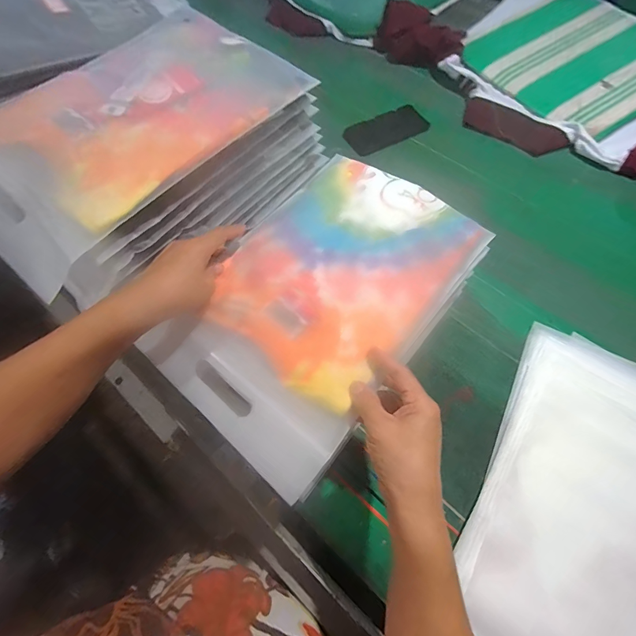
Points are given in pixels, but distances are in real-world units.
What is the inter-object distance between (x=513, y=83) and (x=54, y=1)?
81.7 centimetres

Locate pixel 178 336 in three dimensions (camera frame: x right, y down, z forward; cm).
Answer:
(-15.1, 2.0, 36.9)

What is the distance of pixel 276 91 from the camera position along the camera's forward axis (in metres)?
0.376

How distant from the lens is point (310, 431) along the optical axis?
1.046ft

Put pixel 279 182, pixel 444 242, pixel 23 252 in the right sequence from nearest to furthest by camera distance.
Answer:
pixel 23 252 → pixel 444 242 → pixel 279 182

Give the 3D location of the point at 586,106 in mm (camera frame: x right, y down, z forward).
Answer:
(534, -420, 678)

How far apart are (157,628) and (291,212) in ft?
1.397

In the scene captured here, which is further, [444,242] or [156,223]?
[444,242]

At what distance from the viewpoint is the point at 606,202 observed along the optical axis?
0.642 m

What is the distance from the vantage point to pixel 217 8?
942 mm

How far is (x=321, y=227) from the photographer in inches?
16.13

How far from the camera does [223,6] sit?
950 millimetres

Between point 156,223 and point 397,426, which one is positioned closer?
point 397,426

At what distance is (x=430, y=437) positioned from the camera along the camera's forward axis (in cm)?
27.9

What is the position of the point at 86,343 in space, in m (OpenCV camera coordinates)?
(-0.190, 0.021, 0.280)

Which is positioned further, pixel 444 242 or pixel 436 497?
pixel 444 242

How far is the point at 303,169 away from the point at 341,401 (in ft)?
1.099

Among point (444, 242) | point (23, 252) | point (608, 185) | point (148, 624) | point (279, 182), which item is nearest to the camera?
point (148, 624)

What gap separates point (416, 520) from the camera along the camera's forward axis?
0.251 m

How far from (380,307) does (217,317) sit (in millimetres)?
175

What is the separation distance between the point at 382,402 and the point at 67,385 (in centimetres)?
26.8

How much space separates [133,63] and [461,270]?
44.8 centimetres

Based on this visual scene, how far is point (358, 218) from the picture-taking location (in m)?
0.413
